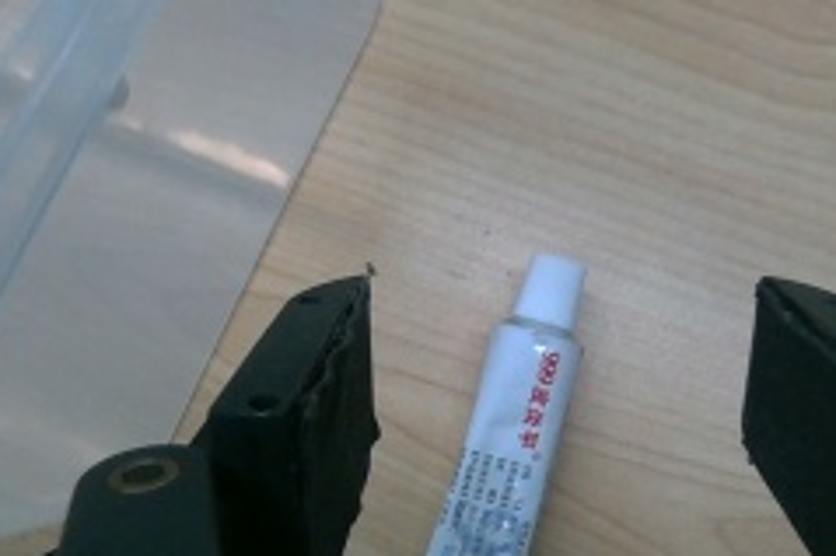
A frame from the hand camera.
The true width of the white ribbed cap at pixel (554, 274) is 1.3 centimeters.
